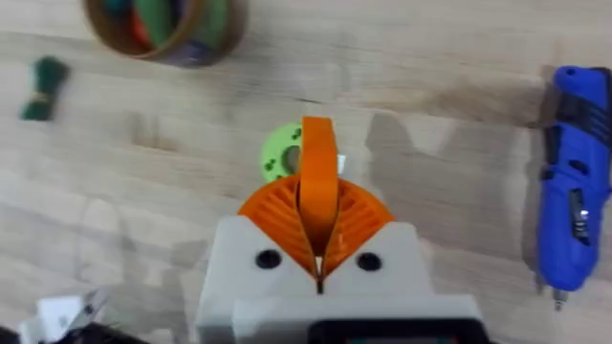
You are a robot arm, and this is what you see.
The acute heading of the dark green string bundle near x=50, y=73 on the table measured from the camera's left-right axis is 68°.
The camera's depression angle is 72°.
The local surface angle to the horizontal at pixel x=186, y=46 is 85°.
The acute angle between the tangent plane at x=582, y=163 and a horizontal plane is 8°.
